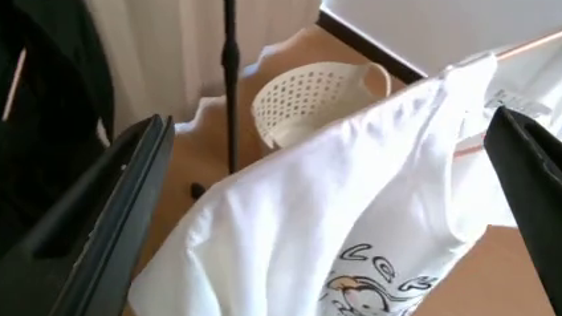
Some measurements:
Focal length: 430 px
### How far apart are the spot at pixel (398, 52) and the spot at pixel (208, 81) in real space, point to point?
Approx. 0.71 m

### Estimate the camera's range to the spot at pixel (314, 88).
Approx. 1.41 m

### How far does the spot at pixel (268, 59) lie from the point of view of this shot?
Approx. 1.66 m

